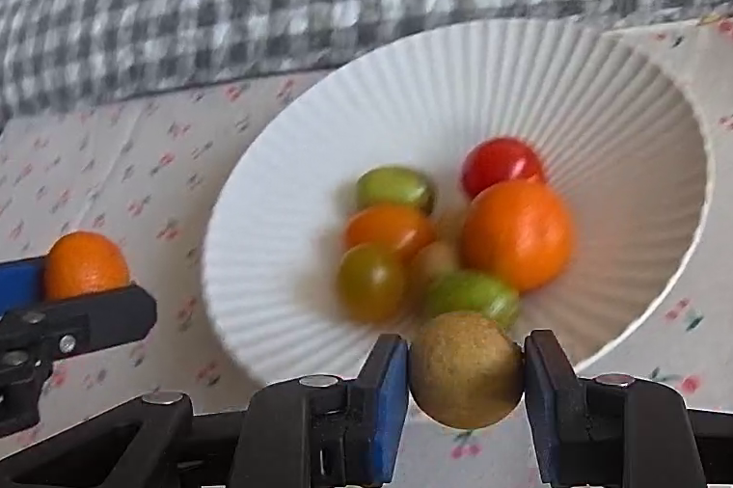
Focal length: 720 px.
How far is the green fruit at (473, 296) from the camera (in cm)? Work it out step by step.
Actual span ≈ 3.2 cm
Endpoints: (428, 290), (519, 304)
Span in the image = √((519 - 428)² + (304 - 290)²) = 92 px
Depth = focal length × actual span / span in the image = 720 × 3.2 / 92 = 25.0 cm
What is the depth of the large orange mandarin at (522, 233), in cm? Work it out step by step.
Actual span ≈ 4.1 cm
Endpoints: (468, 208), (570, 255)
Span in the image = √((570 - 468)² + (255 - 208)²) = 112 px
Depth = focal length × actual span / span in the image = 720 × 4.1 / 112 = 26.4 cm
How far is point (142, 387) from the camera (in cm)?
30.5
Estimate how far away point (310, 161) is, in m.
0.339
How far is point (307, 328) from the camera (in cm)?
27.2
